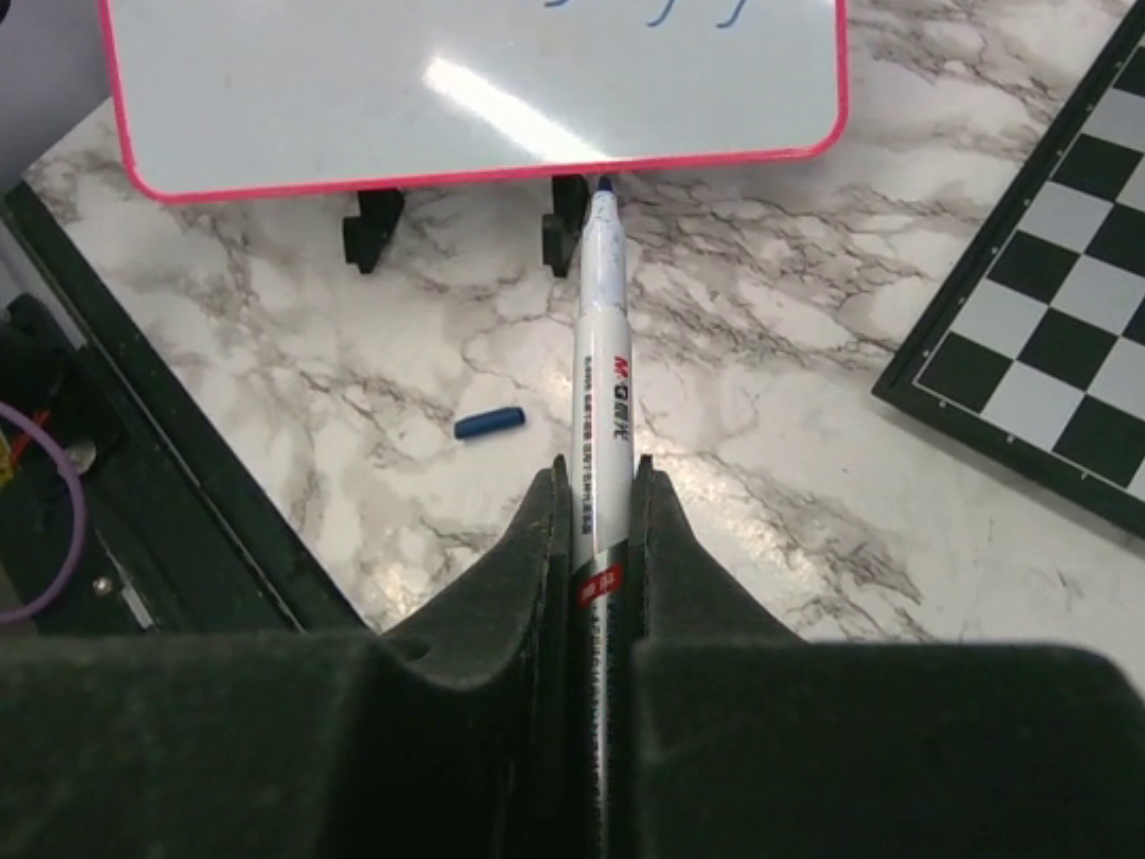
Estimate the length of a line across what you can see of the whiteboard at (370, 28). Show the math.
Actual span ≈ 41.1 cm
Opposite edges: (107, 37), (845, 14)
Apparent span = √((845 - 107)² + (37 - 14)²) = 738 px
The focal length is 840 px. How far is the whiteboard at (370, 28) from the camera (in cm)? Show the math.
Depth = focal length · actual span / apparent span = 840 · 41.1 / 738 = 46.8 cm
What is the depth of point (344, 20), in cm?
45.0
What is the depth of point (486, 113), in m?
0.45
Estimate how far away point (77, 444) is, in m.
0.57
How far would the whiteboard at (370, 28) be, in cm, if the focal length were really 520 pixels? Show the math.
Depth = focal length · actual span / apparent span = 520 · 41.1 / 738 = 29.0 cm
